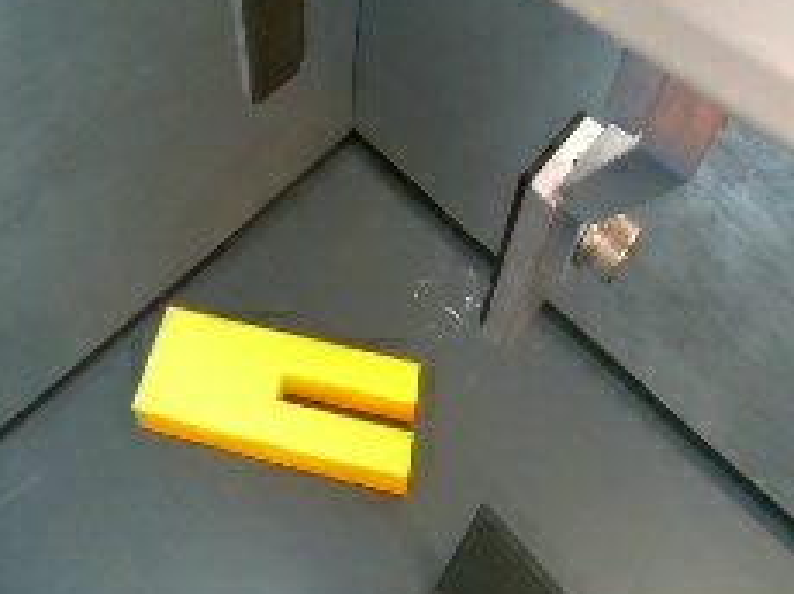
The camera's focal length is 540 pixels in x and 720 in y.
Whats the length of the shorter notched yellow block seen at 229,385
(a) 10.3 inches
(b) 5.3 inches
(b)
